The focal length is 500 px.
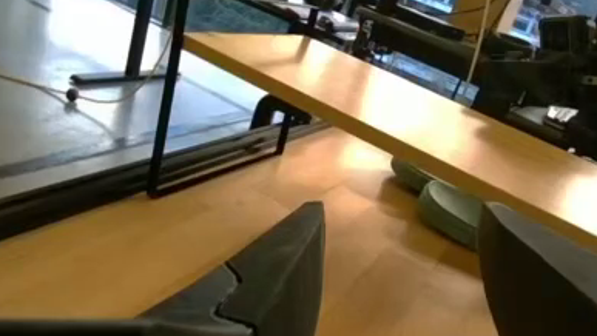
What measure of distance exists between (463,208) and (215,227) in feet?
0.918

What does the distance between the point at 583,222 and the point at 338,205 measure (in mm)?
283

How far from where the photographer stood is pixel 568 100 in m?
0.539

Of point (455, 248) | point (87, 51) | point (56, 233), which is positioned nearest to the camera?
point (56, 233)

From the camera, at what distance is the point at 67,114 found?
8.394 ft

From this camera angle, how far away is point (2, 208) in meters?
0.362

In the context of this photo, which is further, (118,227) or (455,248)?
(455,248)

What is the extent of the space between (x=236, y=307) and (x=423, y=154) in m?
0.253

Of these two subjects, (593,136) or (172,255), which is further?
(593,136)

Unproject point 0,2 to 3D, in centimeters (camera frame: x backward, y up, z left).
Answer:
(-380.6, 122.4, 217.3)

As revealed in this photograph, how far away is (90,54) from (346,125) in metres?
3.421

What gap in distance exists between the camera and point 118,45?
3.742 m

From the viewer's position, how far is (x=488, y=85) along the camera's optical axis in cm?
98.9

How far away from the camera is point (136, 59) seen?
314.6 cm

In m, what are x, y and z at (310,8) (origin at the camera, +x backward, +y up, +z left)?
(-2.291, 0.744, -0.060)

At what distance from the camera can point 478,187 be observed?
0.287 m

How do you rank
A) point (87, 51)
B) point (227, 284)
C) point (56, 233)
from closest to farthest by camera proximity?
point (227, 284), point (56, 233), point (87, 51)

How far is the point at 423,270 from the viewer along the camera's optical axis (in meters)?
0.461

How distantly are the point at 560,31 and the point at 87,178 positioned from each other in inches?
21.25

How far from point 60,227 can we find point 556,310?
36.6cm

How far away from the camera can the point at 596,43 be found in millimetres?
570

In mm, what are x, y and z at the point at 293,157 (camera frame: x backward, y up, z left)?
(-610, 13, 4)

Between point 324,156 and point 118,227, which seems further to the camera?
point 324,156
